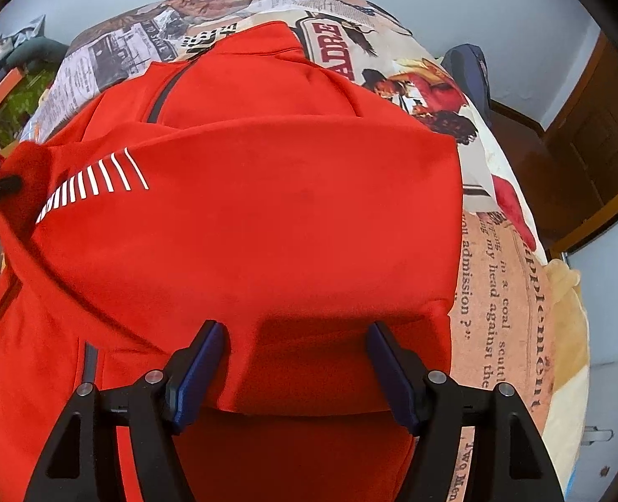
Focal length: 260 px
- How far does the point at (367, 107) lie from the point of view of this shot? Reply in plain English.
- Looks like 17.5cm.
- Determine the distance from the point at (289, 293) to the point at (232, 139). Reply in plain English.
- Straight line: 9.6cm.
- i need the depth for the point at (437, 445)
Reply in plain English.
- Looks like 4.5cm.
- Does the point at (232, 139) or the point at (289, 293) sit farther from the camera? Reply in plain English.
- The point at (232, 139) is farther.
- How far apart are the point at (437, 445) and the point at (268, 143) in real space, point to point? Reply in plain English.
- Approximately 15.7cm.
